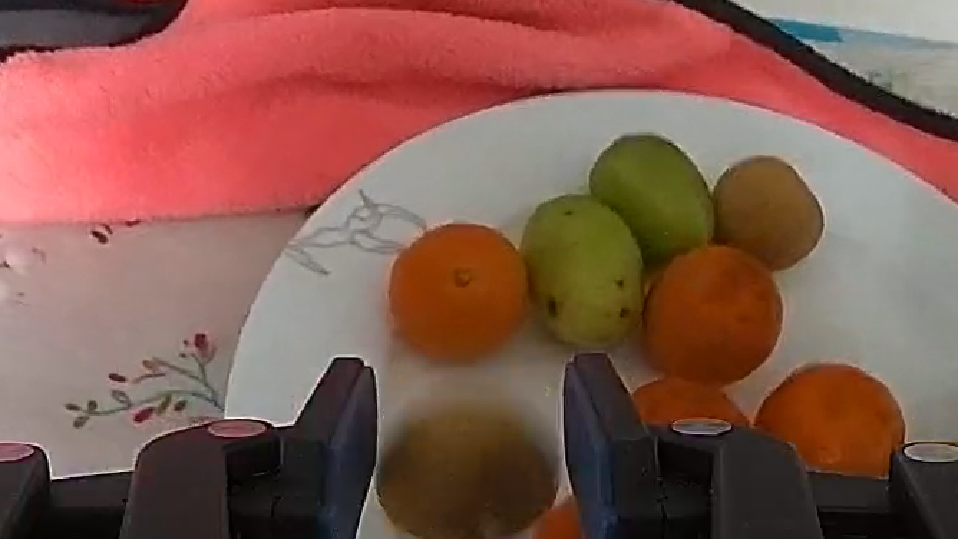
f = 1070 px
If this photo were rotated 180 degrees, would the orange @ (456, 288) end up to the left or right of the brown fruit @ (766, 211)?
=> Right
If you stood opposite the camera facing the lens, which side is the white plate @ (887, 301) on, left or right?
=> Left
Suppose the robot spins its wrist half a turn around the camera's viewing axis. Would the brown fruit @ (766, 211) then appear left or right of the orange @ (456, 288)?
=> Left
Would cropping away the left half of this picture keep the part of the white plate @ (887, 301) in view?
=> Yes
